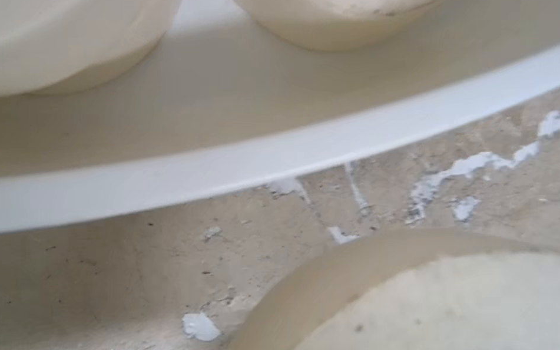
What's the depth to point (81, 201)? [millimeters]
Close to 74 mm.
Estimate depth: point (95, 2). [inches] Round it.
Estimated at 4 in.
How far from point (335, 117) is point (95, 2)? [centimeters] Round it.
Around 6 cm.
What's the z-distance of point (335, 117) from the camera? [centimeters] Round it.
It's roughly 9 cm from the lens.
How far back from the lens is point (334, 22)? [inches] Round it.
6 in, roughly.
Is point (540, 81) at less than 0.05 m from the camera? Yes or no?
no
